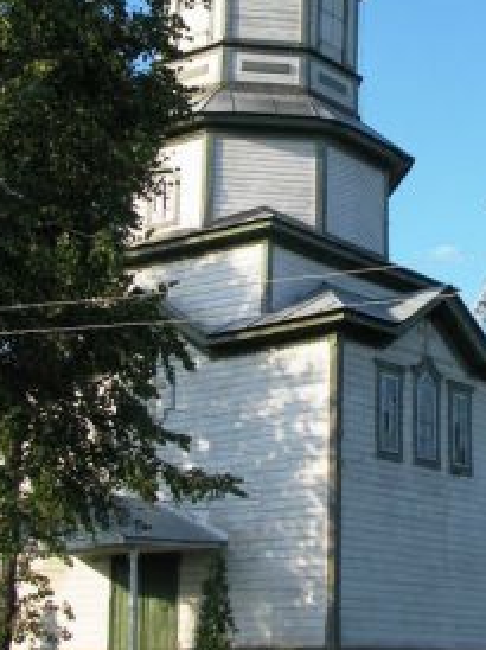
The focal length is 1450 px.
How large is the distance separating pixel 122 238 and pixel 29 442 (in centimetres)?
269

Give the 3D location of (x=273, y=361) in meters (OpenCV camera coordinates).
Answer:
(0.45, 0.53, 21.15)

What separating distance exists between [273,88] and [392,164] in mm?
2706

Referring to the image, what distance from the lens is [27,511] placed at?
1706 centimetres

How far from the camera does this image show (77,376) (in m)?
17.7

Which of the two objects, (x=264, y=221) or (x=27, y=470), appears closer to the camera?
(x=27, y=470)

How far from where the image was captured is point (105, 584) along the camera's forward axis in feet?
73.8

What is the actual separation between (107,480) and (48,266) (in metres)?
3.16

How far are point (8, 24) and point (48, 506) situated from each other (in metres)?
5.58

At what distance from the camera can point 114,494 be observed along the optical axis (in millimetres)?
20515

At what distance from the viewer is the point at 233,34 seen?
24.9 meters

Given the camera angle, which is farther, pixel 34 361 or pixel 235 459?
pixel 235 459

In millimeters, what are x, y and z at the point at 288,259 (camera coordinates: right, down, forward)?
(707, -1024, 22765)

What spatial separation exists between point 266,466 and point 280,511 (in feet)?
2.36

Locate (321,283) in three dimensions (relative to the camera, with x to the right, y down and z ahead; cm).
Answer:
(124, -66, 2301)

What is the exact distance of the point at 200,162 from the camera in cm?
2404

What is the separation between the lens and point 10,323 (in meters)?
17.3

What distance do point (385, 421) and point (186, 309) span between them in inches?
156

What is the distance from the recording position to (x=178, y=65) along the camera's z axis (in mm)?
25721

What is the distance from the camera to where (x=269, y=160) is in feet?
79.0
